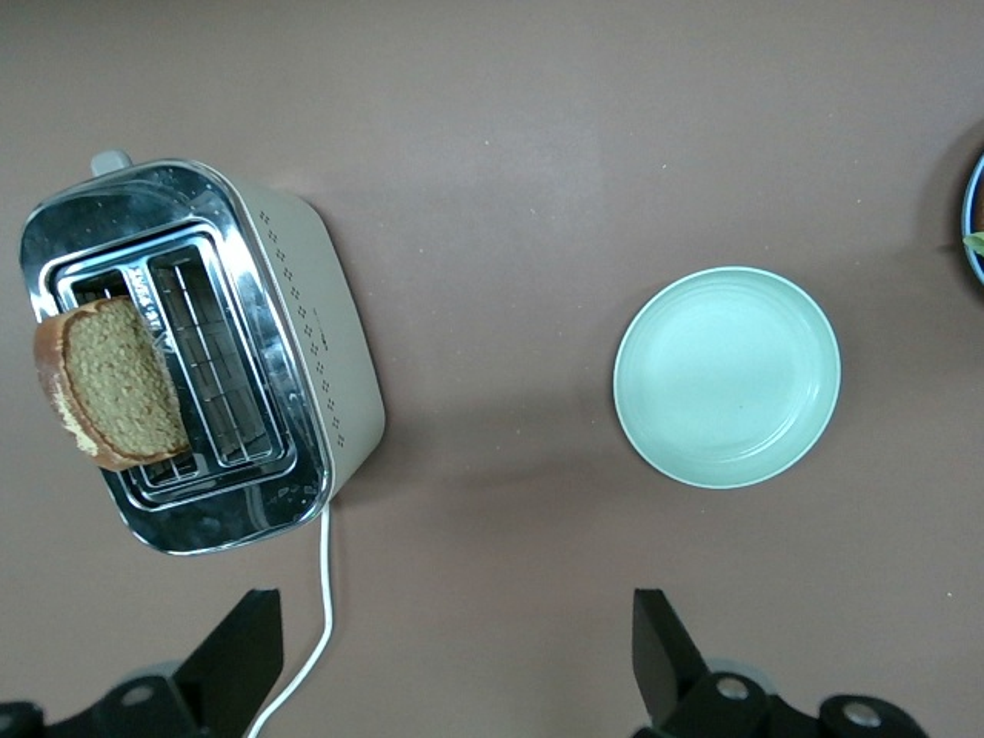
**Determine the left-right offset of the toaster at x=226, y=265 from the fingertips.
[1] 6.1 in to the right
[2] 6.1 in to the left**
[2]

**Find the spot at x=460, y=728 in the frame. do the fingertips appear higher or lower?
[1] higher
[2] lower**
[1]

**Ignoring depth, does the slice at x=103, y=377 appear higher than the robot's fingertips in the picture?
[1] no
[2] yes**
[2]

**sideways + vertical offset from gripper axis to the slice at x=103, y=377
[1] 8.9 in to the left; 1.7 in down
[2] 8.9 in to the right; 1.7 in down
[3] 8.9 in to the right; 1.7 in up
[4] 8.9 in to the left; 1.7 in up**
[4]

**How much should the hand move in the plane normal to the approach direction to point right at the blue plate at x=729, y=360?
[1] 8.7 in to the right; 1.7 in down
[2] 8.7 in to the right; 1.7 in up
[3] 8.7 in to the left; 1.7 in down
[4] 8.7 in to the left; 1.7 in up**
[2]

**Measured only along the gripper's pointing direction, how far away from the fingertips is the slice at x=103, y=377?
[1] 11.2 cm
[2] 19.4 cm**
[2]

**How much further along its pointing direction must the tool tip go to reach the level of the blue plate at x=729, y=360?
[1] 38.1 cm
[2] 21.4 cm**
[1]

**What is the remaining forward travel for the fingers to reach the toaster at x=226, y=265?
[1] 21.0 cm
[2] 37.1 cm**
[1]

